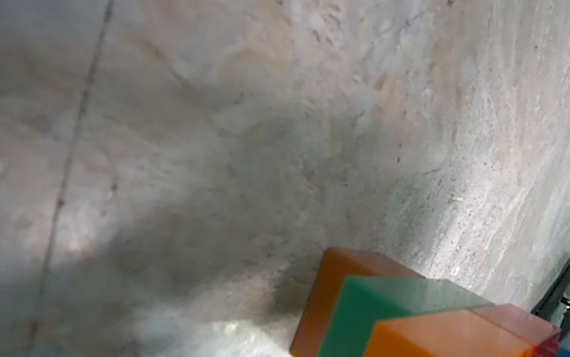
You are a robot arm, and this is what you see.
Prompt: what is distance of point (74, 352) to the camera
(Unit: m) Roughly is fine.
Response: ~0.09 m

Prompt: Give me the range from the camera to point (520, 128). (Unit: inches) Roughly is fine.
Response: ~8 in

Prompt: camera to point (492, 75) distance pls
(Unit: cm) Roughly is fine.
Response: ~17 cm

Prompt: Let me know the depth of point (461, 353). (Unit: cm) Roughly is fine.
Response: ~8 cm

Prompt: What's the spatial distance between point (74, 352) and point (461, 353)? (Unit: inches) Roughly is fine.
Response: ~3 in

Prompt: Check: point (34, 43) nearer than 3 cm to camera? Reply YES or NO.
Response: NO

